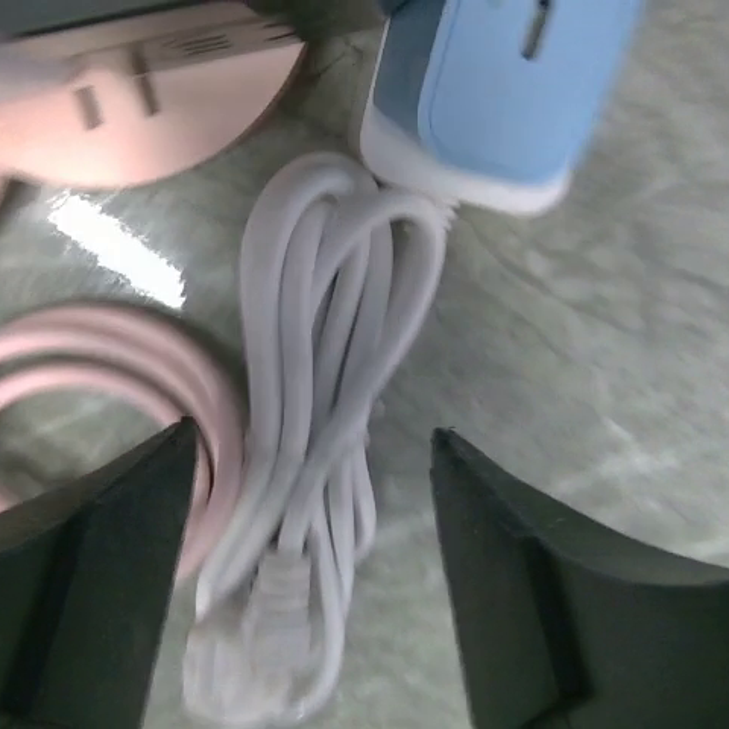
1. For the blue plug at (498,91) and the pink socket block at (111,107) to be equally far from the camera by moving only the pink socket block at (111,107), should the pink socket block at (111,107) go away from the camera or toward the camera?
Toward the camera.
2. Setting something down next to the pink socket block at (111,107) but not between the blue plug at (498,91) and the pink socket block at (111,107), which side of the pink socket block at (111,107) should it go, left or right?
Left.
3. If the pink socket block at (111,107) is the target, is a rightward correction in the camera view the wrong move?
Yes.
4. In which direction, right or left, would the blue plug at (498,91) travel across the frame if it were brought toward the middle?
Left.
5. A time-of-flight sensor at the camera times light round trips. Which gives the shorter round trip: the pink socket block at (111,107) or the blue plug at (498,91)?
The blue plug.
